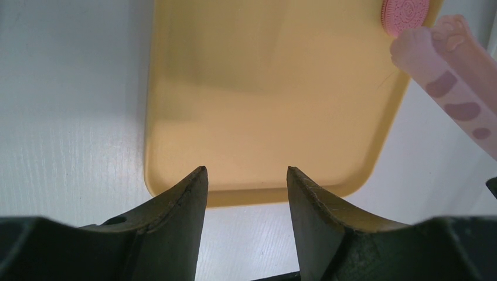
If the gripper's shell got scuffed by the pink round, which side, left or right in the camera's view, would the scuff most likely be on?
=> Right.
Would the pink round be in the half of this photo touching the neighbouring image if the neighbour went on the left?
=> No.
